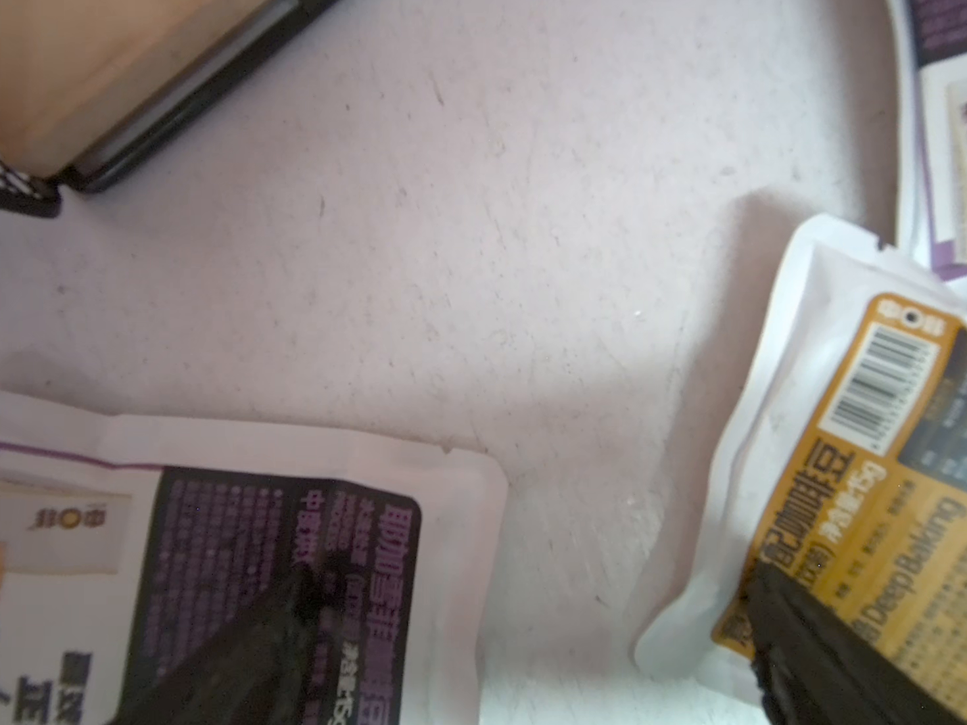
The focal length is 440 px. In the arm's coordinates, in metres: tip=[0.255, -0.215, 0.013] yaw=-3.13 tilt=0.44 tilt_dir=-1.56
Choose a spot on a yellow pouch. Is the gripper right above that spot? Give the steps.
Yellow pouch: at (906, 500)
Where the gripper would land: (528, 573)
Error right in the image ≈ 0.074 m
Error up in the image ≈ 0.021 m
Image right, in the arm's axes = (cos(yaw), sin(yaw)) = (cos(-3.13), sin(-3.13)) = (-1.000, -0.012)
Image up, in the arm's axes = (-sin(yaw), cos(yaw)) = (0.012, -1.000)
Move = error right × image right + error up × image up = 0.074 × (-1.000, -0.012) + 0.021 × (0.012, -1.000) = (-0.074, -0.022) m
New position = tip + move = (0.255, -0.215) + (-0.074, -0.022) = (0.181, -0.237) m
Length of the move = √((-0.074)² + (-0.022)²) = 0.077 m
Lined up (within 0.02 m)? 0.077 ≥ 0.02, so no
